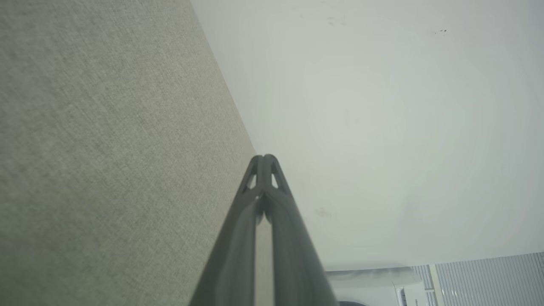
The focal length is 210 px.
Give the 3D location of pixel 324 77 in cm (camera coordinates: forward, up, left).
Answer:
(59.5, 19.2, -15.4)

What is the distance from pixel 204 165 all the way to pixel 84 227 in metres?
0.135

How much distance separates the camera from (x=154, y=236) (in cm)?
17.3

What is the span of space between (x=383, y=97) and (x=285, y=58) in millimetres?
311

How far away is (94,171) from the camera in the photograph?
139 millimetres

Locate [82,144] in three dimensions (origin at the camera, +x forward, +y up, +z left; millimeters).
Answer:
(134, 0, 126)

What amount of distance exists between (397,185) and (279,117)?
0.530m

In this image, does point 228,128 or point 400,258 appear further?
point 400,258

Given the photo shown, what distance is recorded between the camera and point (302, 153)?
0.748m

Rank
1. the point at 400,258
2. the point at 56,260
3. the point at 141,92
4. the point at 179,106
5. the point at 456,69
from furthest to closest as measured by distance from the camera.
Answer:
the point at 400,258, the point at 456,69, the point at 179,106, the point at 141,92, the point at 56,260

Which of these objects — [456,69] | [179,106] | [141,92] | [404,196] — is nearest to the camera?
[141,92]

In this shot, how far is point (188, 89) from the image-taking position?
256 millimetres

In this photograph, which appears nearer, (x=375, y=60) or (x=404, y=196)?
(x=375, y=60)

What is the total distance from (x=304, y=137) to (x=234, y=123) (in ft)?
1.274

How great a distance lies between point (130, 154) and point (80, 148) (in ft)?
0.117

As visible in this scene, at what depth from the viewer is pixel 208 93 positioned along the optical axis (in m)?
0.303

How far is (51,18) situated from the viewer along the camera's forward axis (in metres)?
0.127

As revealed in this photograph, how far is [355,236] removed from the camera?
38.93 inches

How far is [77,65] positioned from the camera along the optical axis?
0.456ft

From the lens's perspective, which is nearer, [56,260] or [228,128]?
[56,260]

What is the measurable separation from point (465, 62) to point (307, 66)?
1.385ft

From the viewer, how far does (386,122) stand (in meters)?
0.653

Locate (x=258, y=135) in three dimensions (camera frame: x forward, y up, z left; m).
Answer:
(0.721, 0.034, 0.043)
